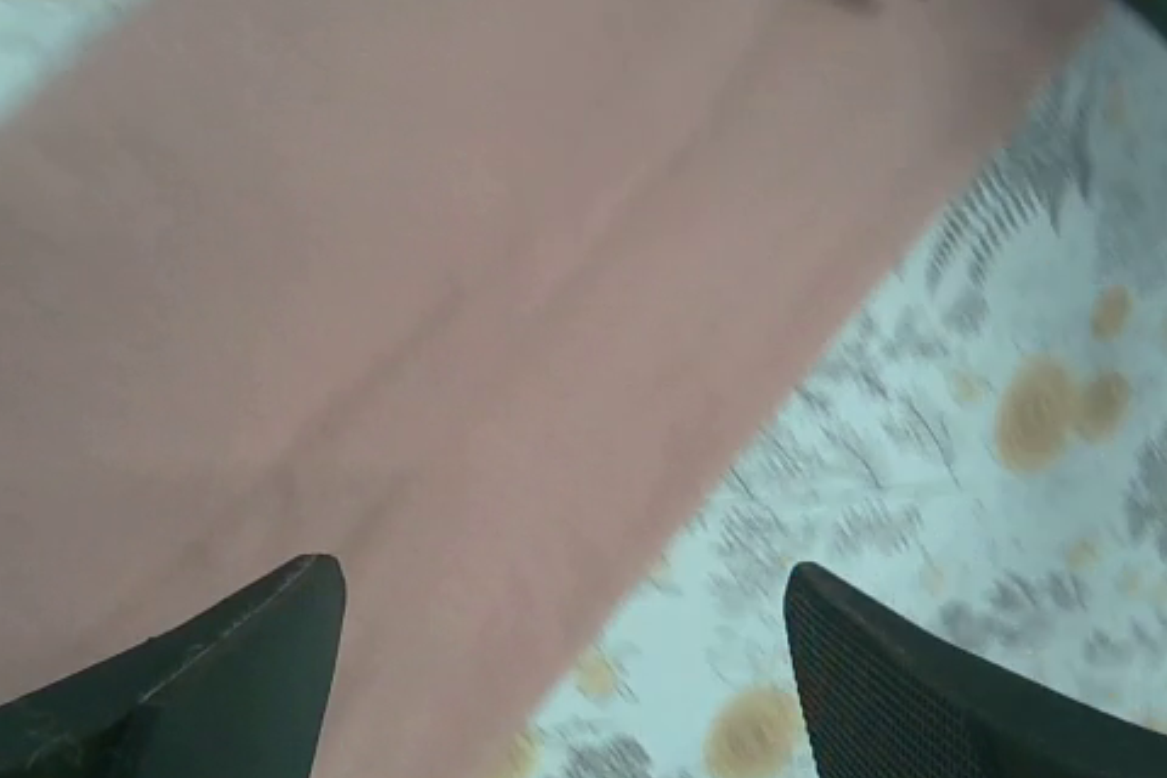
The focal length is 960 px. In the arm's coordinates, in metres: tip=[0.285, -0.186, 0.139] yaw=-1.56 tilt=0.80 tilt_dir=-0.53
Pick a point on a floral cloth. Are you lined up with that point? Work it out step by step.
Floral cloth: at (1039, 448)
Where the gripper would land if it went straight down: (348, 446)
Error right in the picture ≈ 0.283 m
Error up in the picture ≈ -0.026 m
Picture right, in the arm's axes = (cos(yaw), sin(yaw)) = (cos(-1.56), sin(-1.56)) = (0.011, -1.000)
Picture up, in the arm's axes = (-sin(yaw), cos(yaw)) = (1.000, 0.011)
Move = error right * picture right + error up * picture up = 0.283 * (0.011, -1.000) + (-0.026) * (1.000, 0.011) = (-0.023, -0.283) m
New position = tip + move = (0.285, -0.186) + (-0.023, -0.283) = (0.262, -0.469) m
Distance to move = sqrt((-0.023)^2 + (-0.283)^2) = 0.284 m
Lined up (within 0.02 m)? 0.284 >= 0.02, so no
